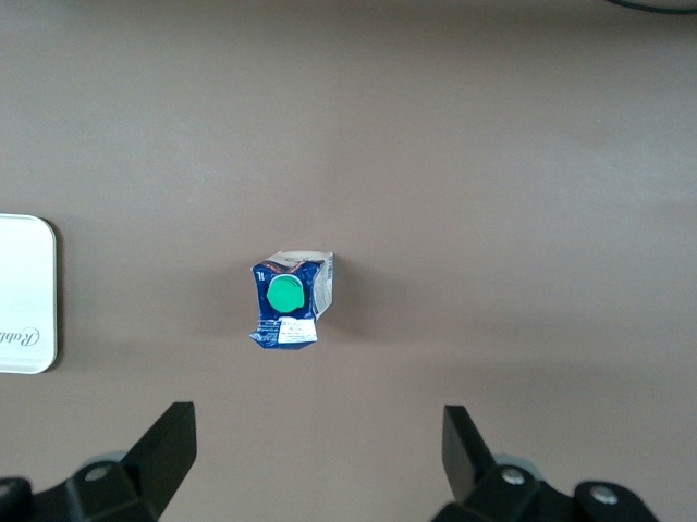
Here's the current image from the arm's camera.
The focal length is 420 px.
Which of these two is further from the camera: the small milk carton at pixel (286, 306), the spot at (133, 269)?
A) the spot at (133, 269)
B) the small milk carton at pixel (286, 306)
Answer: A)
How far away from the viewer does the spot at (16, 375) sit?
A) 32.6 cm
B) 59.1 cm
Answer: B)
What's the camera's distance to the plain brown table at pixel (490, 163)?
A) 29.4 cm
B) 105.0 cm
C) 55.6 cm
Answer: C)
dist the spot at (288, 398) to the plain brown table at pixel (490, 163)?
A) 190.5 cm
B) 403.9 cm
C) 89.9 cm
D) 42.4 cm
Answer: D)
How far is the cream tray at pixel (25, 294) from me, looking through this camera?
A) 265.6 cm
B) 26.3 cm
C) 56.9 cm
D) 122.9 cm
Answer: C)
Does the gap between the lens and the spot at (387, 492) exceed 90 cm?
A) Yes
B) No
Answer: B)
Measure the straight-line distance from the small milk carton at pixel (286, 306) to the cream tray at pixel (25, 294).
A) 189.3 cm
B) 399.7 cm
C) 42.5 cm
D) 89.7 cm
Answer: C)
Work out how far the spot at (288, 398) is from the camera's viewpoint.
A) 146.5 cm
B) 37.6 cm
C) 59.1 cm
D) 93.1 cm
Answer: C)
